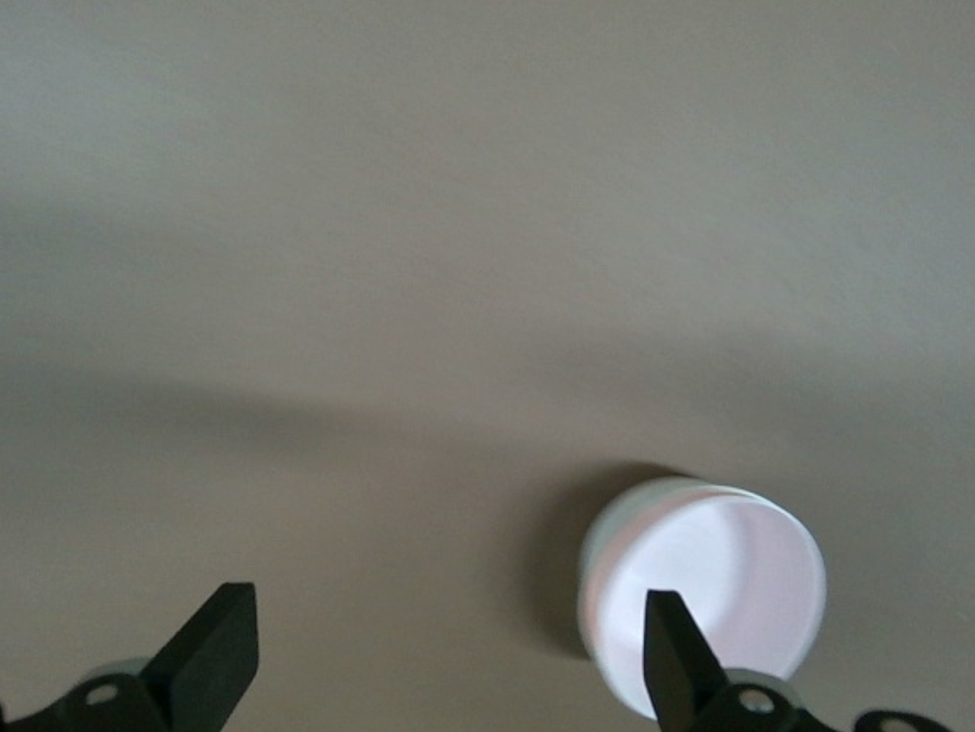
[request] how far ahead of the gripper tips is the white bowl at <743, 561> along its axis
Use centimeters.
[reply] 17.2 centimeters.
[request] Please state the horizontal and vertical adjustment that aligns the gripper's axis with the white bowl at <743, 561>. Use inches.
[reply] Right by 5.5 inches, down by 1.9 inches.
